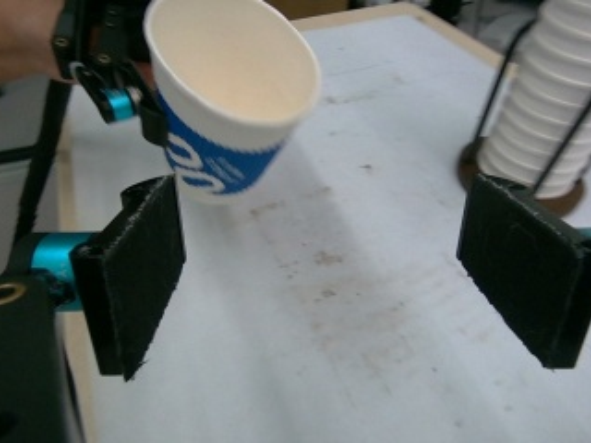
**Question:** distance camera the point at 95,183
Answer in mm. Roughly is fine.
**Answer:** approx. 363 mm

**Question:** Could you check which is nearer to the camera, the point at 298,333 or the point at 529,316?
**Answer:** the point at 529,316

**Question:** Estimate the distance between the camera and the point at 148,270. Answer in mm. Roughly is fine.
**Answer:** approx. 86 mm

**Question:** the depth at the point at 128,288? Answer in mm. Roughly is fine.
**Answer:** approx. 76 mm

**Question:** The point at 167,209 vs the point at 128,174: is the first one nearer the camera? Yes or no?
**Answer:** yes

